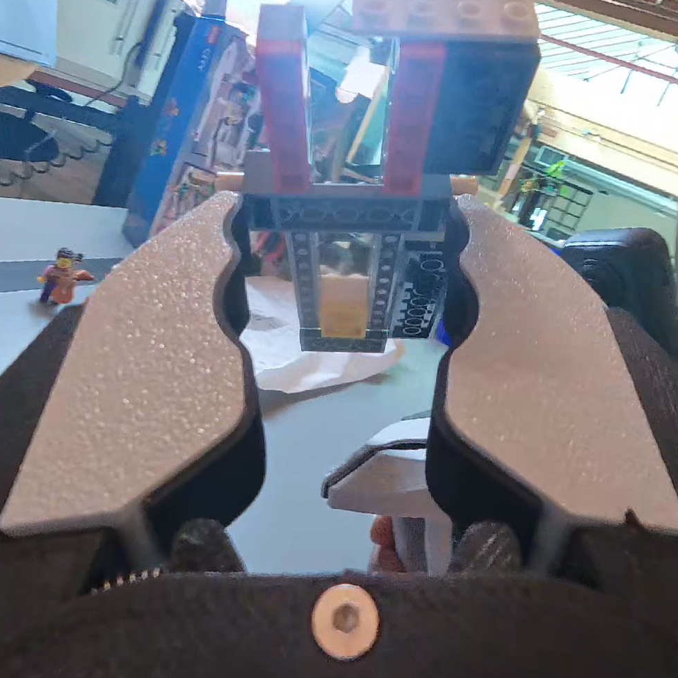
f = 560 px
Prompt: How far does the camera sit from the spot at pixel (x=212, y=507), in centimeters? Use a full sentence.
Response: Looking through the camera, the spot at pixel (x=212, y=507) is about 8 centimeters away.

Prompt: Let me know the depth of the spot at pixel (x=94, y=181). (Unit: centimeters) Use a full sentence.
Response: The spot at pixel (x=94, y=181) lies at roughly 325 centimeters from the camera.

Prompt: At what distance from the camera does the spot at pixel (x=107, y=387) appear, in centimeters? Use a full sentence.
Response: Seen from the camera, the spot at pixel (x=107, y=387) lies at a depth of 8 centimeters.

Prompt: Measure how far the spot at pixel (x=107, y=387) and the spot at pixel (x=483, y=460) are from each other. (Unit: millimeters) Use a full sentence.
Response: The real-world distance between the spot at pixel (x=107, y=387) and the spot at pixel (x=483, y=460) is approximately 51 millimeters.

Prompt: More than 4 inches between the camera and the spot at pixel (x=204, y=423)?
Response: No

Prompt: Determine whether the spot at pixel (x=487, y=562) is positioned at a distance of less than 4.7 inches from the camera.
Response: Yes

